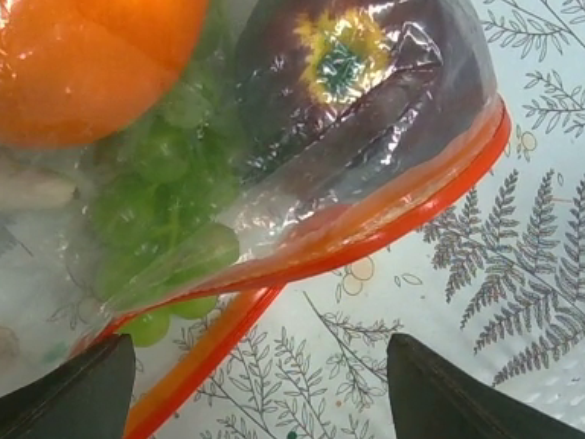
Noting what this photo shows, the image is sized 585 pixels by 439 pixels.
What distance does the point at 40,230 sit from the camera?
0.198 m

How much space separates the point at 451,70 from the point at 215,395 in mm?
135

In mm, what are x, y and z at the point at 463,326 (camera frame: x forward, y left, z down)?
(246, -70, 44)

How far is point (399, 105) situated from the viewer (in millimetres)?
155

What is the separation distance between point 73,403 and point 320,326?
13.7cm

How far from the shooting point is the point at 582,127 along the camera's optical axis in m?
0.266

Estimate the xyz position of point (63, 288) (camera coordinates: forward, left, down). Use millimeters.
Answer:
(200, 78, 24)

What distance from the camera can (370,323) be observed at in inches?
9.20

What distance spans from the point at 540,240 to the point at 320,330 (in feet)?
0.342

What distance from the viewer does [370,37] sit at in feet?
0.505

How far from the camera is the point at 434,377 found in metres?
0.110

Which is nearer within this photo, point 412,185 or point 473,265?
point 412,185

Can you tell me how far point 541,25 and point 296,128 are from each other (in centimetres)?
16.0

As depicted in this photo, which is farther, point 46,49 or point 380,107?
point 380,107

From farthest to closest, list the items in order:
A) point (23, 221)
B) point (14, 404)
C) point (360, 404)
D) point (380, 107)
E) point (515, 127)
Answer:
point (515, 127), point (360, 404), point (23, 221), point (380, 107), point (14, 404)

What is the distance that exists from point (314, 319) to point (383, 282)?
31 mm

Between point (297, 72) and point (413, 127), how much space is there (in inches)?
1.28

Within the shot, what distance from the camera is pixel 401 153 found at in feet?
0.509

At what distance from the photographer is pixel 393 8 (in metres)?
0.156

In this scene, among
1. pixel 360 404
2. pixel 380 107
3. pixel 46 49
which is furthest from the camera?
pixel 360 404

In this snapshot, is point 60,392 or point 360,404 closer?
point 60,392

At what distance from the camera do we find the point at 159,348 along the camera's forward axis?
0.209 m

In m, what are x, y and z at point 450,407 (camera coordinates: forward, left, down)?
(0.098, -0.026, 0.031)
